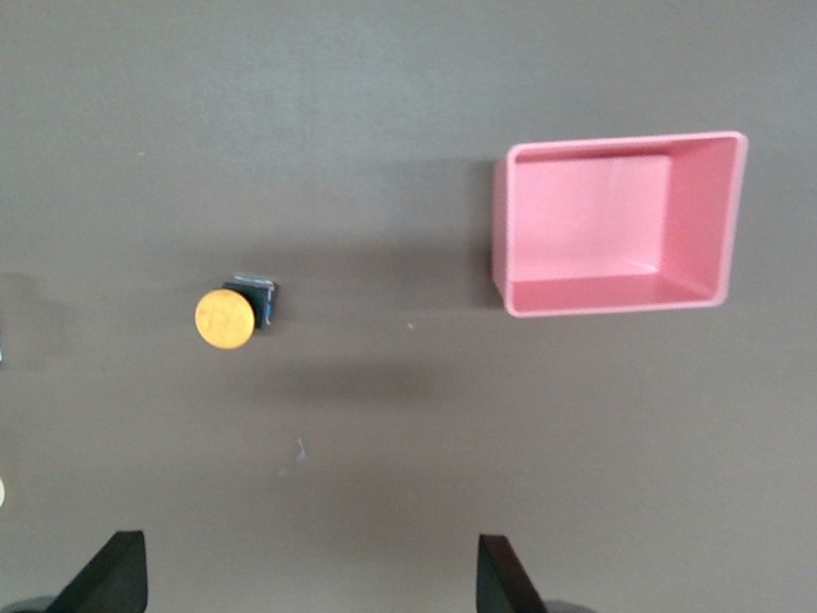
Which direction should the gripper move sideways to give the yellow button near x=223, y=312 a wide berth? Right
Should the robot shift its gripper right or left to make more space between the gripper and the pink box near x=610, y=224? Left
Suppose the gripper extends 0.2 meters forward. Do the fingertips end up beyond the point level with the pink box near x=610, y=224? Nope
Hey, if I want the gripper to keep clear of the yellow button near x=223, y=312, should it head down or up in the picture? Down
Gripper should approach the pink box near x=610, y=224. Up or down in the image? Up
